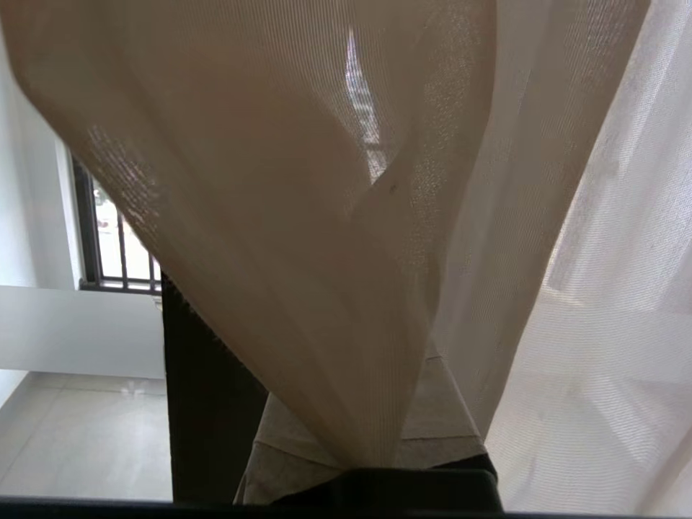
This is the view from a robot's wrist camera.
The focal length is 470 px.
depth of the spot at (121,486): 1.51 m
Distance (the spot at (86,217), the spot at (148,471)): 1.04 m
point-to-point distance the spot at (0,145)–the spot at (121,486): 1.23 m
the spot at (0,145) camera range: 1.52 m
